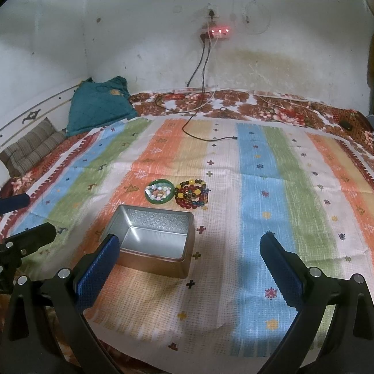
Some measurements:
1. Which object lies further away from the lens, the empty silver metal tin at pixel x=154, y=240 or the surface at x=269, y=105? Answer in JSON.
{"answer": "surface at x=269, y=105"}
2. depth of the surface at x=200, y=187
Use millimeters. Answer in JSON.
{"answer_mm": 423}
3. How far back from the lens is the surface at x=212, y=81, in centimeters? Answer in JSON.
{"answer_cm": 94.8}
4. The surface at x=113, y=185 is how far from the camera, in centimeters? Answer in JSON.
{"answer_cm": 44.9}
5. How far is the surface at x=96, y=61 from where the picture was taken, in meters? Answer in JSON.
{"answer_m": 0.951}
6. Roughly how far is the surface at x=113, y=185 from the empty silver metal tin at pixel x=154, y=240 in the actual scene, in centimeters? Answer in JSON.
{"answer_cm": 21.5}
